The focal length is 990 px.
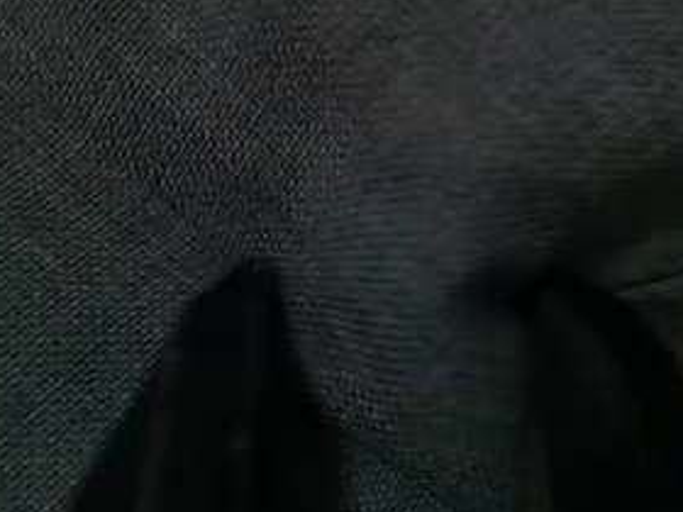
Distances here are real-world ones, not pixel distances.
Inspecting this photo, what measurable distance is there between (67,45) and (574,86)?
57 millimetres

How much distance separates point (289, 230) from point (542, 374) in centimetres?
2.9

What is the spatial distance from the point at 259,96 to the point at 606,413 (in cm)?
4.7

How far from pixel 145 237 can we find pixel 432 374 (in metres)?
0.034

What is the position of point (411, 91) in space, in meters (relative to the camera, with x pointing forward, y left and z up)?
(0.097, -0.007, 0.016)

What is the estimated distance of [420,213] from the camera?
0.095m

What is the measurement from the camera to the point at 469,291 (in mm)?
95

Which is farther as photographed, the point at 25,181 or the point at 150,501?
the point at 25,181

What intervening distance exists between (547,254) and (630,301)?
13 mm

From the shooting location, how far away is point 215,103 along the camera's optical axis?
4.18 inches

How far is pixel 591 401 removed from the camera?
0.087 m

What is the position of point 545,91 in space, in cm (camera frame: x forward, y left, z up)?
(9.2, -1.9, 1.5)

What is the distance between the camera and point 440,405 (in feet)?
0.320

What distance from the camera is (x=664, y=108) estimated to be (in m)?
0.091

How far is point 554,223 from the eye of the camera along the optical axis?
9.4 centimetres

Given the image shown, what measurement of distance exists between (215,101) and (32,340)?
0.032 m

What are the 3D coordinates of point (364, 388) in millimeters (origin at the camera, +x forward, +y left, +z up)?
(98, -2, -13)

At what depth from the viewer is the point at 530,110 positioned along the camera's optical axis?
0.091 metres

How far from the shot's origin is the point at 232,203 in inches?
4.12
